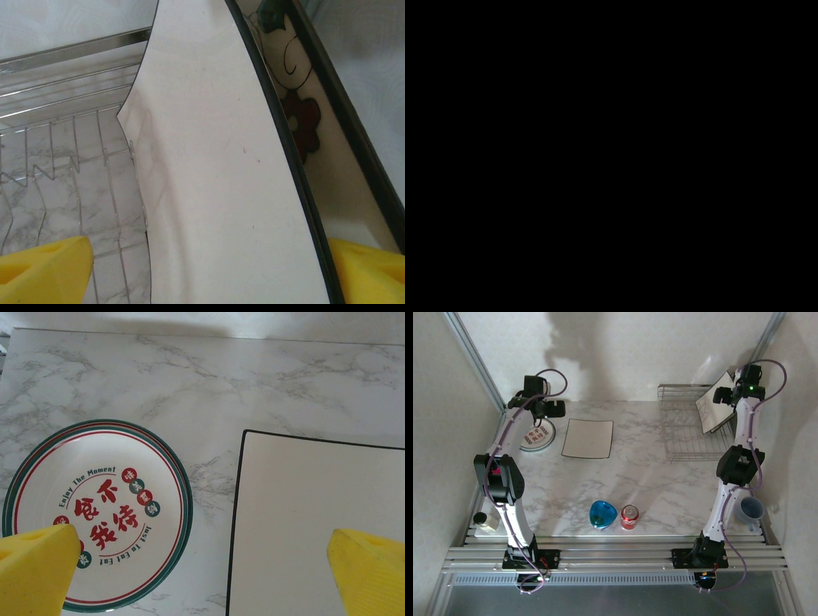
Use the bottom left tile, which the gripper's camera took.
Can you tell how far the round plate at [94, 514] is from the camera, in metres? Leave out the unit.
0.258
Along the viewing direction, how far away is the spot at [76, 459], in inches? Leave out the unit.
10.5
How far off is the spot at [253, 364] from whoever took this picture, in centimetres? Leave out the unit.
33.1
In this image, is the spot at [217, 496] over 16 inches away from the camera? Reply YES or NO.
NO
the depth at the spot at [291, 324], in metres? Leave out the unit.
0.313
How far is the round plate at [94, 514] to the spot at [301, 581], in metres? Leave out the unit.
0.237
